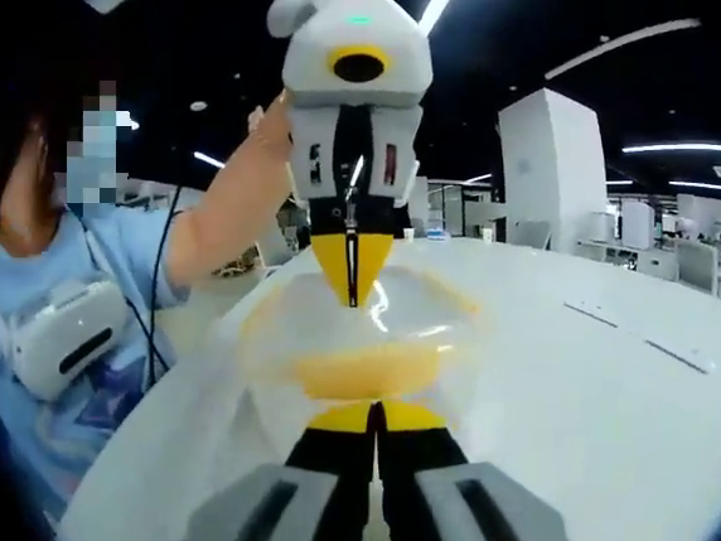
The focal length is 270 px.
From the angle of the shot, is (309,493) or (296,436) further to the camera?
(296,436)

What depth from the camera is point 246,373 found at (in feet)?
0.736

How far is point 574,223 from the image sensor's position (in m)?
2.220

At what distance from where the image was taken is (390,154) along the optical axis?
149mm

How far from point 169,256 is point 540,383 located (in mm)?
420

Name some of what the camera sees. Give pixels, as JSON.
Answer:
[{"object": "box", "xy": [362, 339]}, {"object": "white table", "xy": [614, 383]}]

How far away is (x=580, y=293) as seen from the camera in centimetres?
39.0

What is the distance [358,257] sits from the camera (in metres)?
0.159

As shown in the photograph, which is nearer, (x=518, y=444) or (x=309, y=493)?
(x=309, y=493)

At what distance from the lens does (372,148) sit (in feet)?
0.490

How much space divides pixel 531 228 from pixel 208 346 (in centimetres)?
198.3

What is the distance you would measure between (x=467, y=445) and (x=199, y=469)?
0.167 m

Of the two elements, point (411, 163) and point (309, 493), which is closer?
point (309, 493)

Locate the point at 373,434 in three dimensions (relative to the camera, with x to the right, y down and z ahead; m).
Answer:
(0.004, 0.063, 0.088)

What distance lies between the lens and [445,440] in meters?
0.072

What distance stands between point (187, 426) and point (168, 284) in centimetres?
21.1

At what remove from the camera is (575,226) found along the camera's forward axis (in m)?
2.221

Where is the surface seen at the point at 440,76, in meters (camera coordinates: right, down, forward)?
(0.937, -2.440, 2.540)
